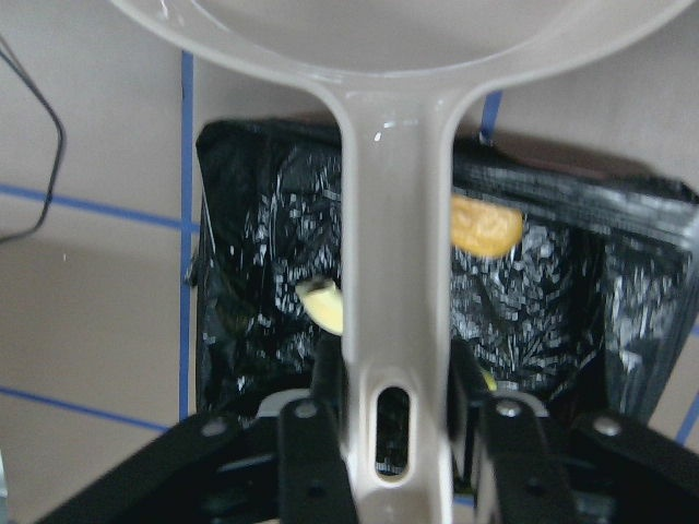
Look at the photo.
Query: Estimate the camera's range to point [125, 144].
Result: 42.2 cm
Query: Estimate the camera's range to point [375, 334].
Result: 14.2 cm
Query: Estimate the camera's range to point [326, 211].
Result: 38.3 cm
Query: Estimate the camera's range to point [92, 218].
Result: 44.7 cm
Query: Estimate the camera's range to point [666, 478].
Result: 8.9 cm
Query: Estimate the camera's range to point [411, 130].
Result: 14.1 cm
